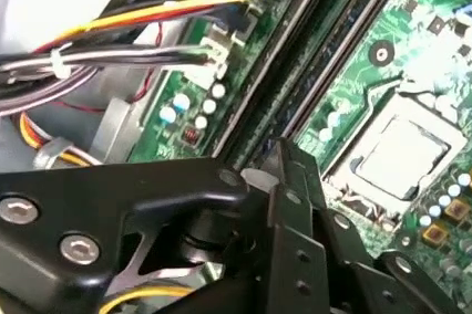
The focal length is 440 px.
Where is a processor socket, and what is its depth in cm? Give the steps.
Pixel: (404, 146)
Opposite edges: (362, 198), (433, 112)
Apparent size = sqrt((433 - 362)^2 + (198 - 112)^2) = 112 px
Actual size ≈ 5.5 cm
Depth = focal length * actual size / apparent size = 440 * 5.5 / 112 = 21.6 cm
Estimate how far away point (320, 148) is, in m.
0.225
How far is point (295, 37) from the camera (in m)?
0.192
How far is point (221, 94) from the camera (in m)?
0.202
